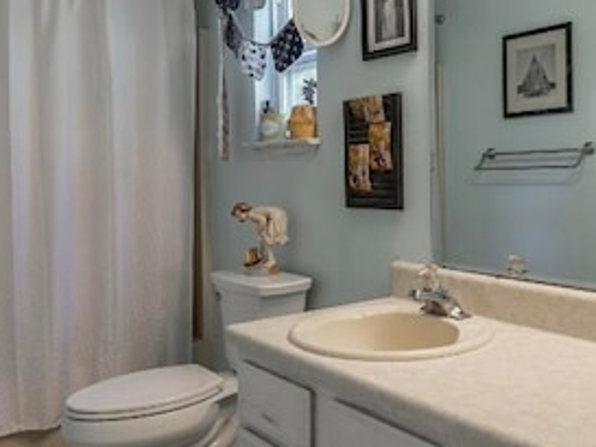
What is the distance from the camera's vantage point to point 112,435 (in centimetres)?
205

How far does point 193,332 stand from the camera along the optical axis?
3.07 metres

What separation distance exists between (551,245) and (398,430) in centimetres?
66

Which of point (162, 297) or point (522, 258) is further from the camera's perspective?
point (162, 297)

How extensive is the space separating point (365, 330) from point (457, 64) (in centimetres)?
78

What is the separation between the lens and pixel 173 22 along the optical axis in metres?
2.87

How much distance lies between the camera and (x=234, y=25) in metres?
2.78

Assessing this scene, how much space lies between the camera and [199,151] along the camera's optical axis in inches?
120

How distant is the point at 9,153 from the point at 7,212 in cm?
22

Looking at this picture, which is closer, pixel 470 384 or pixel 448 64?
pixel 470 384

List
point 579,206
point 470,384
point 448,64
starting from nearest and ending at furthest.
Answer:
point 470,384 → point 579,206 → point 448,64

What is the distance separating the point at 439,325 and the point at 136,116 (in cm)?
174

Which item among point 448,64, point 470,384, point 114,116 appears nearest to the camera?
point 470,384

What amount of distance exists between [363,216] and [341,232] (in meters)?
0.13

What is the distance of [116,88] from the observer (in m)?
2.77

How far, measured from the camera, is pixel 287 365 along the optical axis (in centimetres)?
141

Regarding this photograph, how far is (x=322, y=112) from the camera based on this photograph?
225cm

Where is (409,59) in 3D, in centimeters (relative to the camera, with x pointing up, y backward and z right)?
(49, -185, 34)

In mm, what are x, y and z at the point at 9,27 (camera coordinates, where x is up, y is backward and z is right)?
(746, -2590, -1045)

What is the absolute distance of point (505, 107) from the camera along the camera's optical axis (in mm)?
1610

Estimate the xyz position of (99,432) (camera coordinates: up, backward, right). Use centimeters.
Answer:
(-60, -205, -55)

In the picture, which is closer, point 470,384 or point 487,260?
point 470,384

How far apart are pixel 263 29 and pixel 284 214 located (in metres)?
0.80
